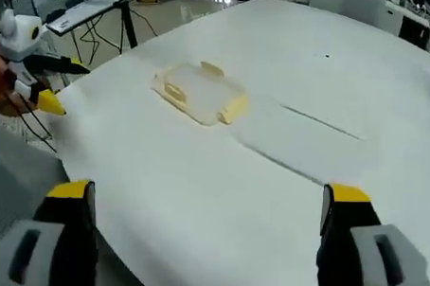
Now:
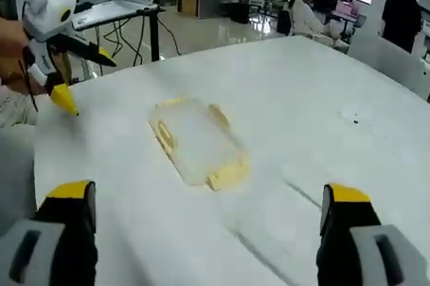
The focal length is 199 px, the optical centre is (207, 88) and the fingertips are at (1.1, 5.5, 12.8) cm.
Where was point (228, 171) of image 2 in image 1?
[234, 106]
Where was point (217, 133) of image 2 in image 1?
[214, 84]
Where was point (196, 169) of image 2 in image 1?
[207, 111]
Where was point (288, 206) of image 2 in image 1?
[287, 123]
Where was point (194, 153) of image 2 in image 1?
[202, 101]
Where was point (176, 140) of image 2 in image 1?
[183, 95]
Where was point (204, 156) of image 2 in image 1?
[210, 102]
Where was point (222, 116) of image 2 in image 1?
[215, 69]
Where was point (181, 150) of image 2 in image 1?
[190, 101]
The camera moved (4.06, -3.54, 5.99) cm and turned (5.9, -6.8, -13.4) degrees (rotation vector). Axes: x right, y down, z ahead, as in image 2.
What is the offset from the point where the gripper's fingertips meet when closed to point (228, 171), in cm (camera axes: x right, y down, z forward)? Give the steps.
Match in image 1: (234, 106)
Lens distortion: too large to triangulate
Depth ≈ 25.2 cm
Right of the camera ≈ 2.9 cm
Down from the camera ≈ 11.3 cm
Offset = (right, down, depth) - fingertips = (2.9, 11.3, 25.2) - (1.1, 5.5, 12.8) = (1.8, 5.8, 12.4) cm
Between the fingers? no
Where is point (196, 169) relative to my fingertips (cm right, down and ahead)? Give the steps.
Match in image 1: (207, 111)
Lens distortion: too large to triangulate
Depth ≈ 25.7 cm
Right of the camera ≈ -1.4 cm
Down from the camera ≈ 11.1 cm
Offset = (right, down, depth) - fingertips = (-1.4, 11.1, 25.7) - (1.1, 5.5, 12.8) = (-2.5, 5.6, 12.9) cm
Between the fingers? no
